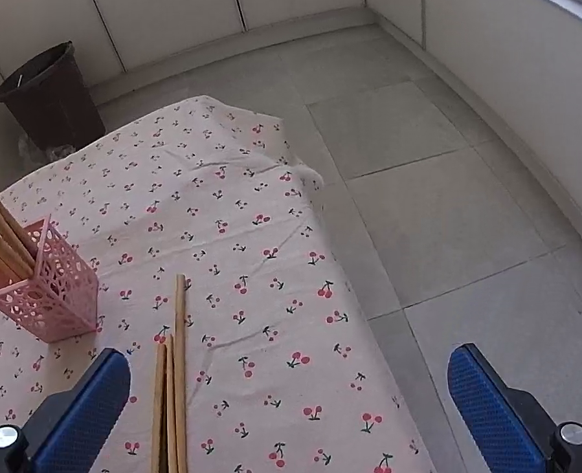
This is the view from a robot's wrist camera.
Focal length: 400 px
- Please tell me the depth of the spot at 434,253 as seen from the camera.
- From the viewpoint of this photo, the spot at 434,253 is 64.3 centimetres away.
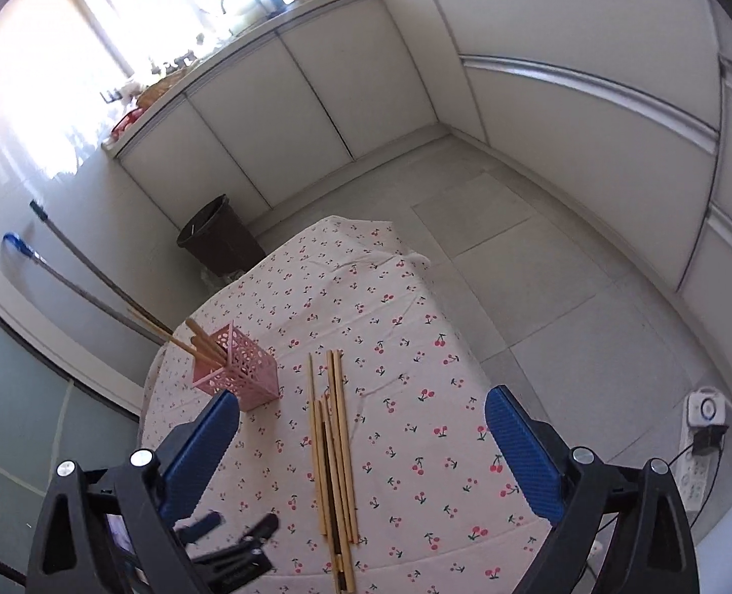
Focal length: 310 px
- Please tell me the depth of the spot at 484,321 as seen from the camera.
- From the viewpoint of this photo, the spot at 484,321 is 62.8 centimetres away.
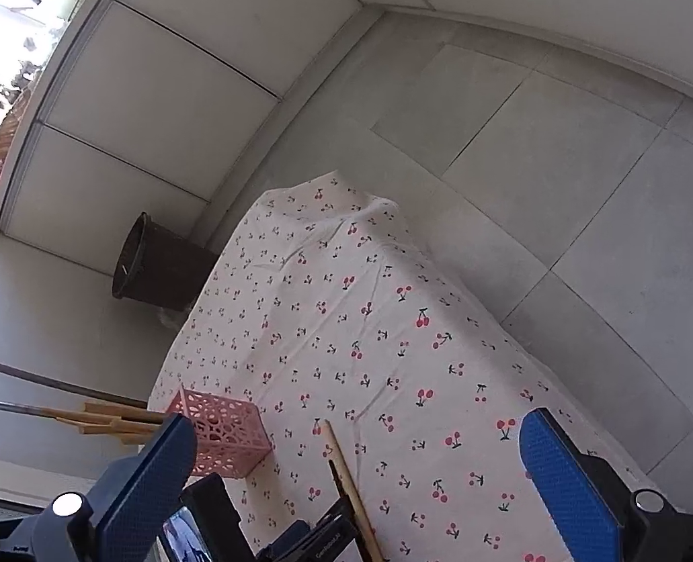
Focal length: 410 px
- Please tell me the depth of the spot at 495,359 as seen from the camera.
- From the viewpoint of this photo, the spot at 495,359 is 29.4 centimetres away.
